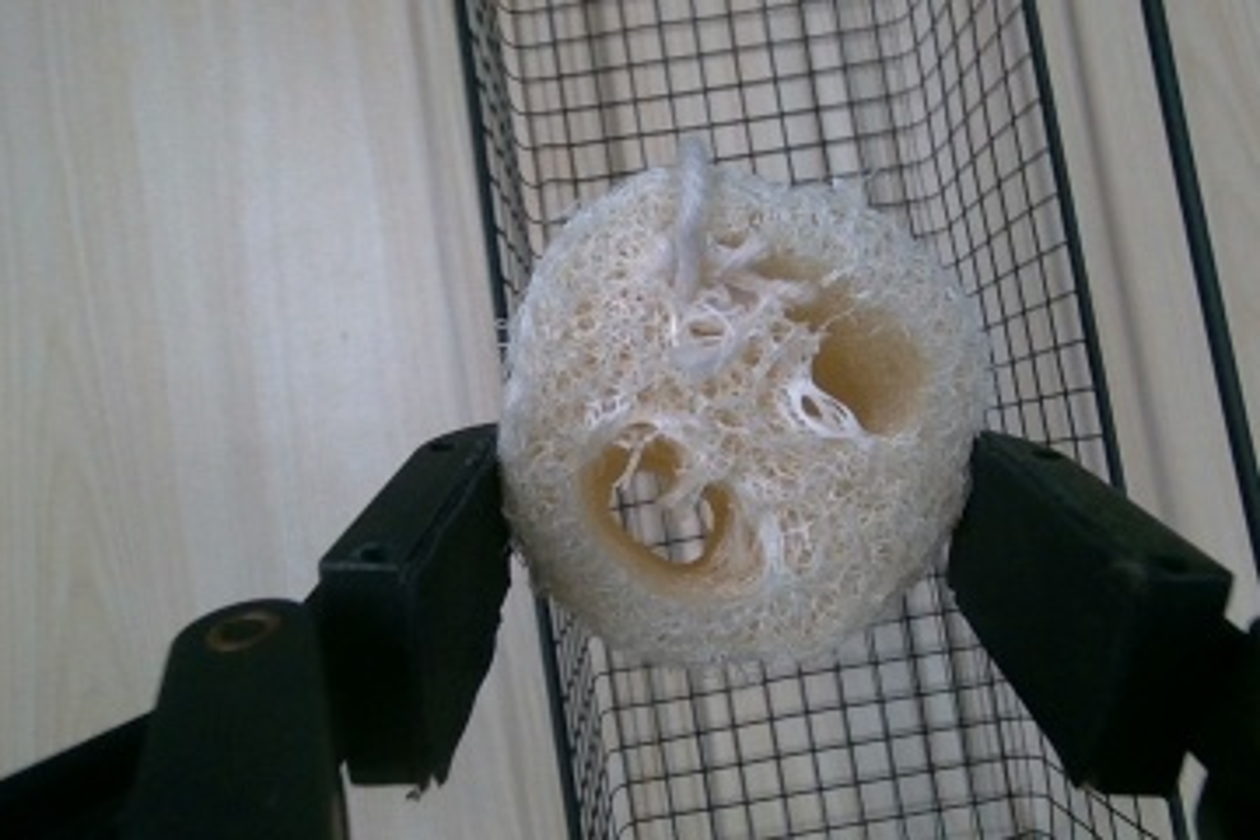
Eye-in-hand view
Prompt: Would the loofah go between two walls 4.7 inches apart?
Response: yes

